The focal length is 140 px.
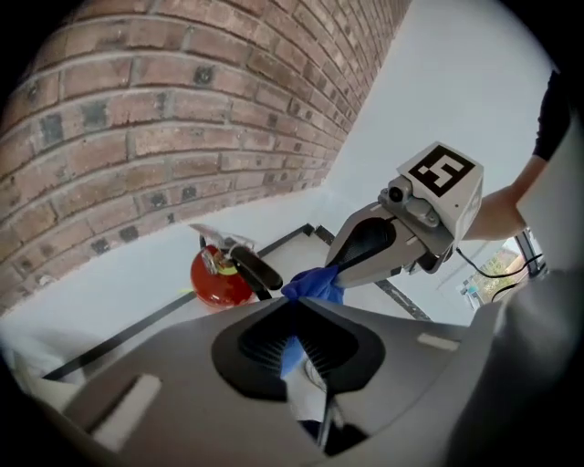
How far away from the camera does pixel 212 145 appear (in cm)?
25.2

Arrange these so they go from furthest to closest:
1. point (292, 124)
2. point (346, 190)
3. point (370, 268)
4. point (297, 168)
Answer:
point (346, 190), point (297, 168), point (292, 124), point (370, 268)

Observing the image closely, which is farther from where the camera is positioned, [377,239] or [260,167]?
[260,167]

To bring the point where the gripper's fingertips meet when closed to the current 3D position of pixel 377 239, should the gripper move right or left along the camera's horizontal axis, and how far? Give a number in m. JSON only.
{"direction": "right", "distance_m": 0.106}

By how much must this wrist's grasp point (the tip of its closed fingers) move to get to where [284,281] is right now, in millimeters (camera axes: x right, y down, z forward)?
(-36, 210, 584)

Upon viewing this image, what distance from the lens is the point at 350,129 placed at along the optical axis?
25.84 inches

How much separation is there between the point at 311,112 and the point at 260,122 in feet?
0.72

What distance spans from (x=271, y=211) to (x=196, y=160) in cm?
38.0

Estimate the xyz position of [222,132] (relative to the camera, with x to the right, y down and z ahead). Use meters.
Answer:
(-0.149, -0.218, 0.249)

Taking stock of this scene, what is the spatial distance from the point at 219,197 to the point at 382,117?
2.972 ft

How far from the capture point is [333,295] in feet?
0.45

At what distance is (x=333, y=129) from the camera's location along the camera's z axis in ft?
1.81

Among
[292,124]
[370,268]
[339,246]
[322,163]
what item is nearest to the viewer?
[370,268]

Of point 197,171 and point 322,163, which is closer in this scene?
point 197,171

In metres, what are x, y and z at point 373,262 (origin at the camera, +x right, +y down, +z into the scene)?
(0.084, 0.031, 0.123)

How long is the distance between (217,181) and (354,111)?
30.33 inches

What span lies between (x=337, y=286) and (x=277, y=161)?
0.44 metres

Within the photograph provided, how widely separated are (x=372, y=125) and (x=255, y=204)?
77.9cm

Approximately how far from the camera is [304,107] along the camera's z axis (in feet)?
1.15

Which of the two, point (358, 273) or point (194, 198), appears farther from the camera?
point (194, 198)

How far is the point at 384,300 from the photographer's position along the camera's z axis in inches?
31.43

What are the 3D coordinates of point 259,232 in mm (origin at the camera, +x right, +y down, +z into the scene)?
(-134, 5, 607)

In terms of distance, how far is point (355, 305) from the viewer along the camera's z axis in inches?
28.22

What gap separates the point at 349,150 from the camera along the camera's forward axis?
72.3 cm

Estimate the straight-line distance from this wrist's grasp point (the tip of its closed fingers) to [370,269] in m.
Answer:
0.07

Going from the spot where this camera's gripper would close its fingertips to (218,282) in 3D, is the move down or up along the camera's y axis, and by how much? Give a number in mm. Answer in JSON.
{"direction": "down", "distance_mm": 25}

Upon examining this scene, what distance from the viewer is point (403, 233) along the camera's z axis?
11.8cm
